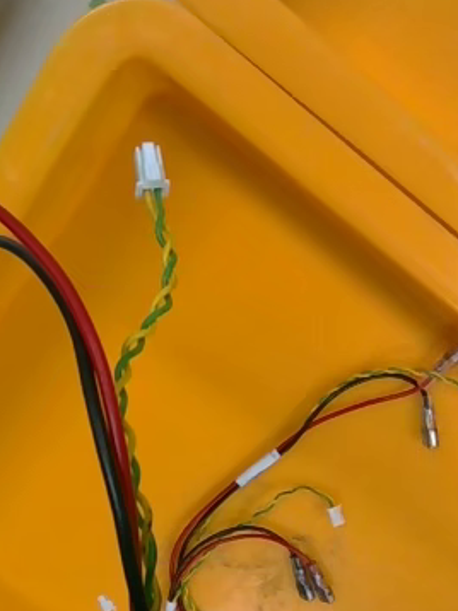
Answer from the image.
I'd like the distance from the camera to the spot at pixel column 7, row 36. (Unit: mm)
248 mm
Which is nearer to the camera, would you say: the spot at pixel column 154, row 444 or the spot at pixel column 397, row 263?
the spot at pixel column 397, row 263
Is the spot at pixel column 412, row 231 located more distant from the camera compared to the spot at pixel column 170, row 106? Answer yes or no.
no
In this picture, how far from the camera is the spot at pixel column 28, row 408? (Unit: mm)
279 mm
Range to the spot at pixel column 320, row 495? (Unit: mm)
284 mm
